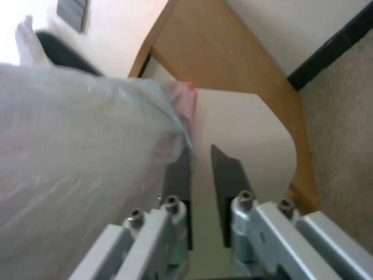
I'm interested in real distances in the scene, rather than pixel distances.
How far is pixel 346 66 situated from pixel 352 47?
0.151 feet

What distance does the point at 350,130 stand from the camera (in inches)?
16.55

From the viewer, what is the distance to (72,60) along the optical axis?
739 millimetres

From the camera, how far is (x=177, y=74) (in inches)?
11.69

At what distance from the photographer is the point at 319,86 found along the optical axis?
54.5 cm

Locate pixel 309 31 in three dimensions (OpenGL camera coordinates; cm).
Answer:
(34.1, 22.9, -52.2)

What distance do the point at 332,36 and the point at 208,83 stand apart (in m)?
0.429

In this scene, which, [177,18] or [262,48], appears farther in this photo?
[262,48]

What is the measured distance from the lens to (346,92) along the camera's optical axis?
466 mm

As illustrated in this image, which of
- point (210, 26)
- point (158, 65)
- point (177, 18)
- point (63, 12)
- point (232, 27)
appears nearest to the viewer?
point (158, 65)

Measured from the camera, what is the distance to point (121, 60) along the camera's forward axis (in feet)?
2.372

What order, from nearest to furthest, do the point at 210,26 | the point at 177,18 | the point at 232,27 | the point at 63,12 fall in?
1. the point at 177,18
2. the point at 210,26
3. the point at 232,27
4. the point at 63,12

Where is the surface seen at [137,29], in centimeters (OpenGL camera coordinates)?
(-16.7, 28.3, -63.7)

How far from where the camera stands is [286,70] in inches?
23.53

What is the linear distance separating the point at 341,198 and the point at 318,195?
45 mm

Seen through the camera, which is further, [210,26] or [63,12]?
[63,12]

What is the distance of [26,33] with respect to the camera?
654mm

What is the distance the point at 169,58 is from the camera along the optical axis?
293mm

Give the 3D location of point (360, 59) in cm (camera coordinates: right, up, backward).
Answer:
(43.5, 15.4, -47.1)

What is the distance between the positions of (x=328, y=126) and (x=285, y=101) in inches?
4.39

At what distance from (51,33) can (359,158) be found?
3.274 feet

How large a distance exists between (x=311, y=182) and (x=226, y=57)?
0.285m

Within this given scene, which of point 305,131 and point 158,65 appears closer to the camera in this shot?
point 158,65
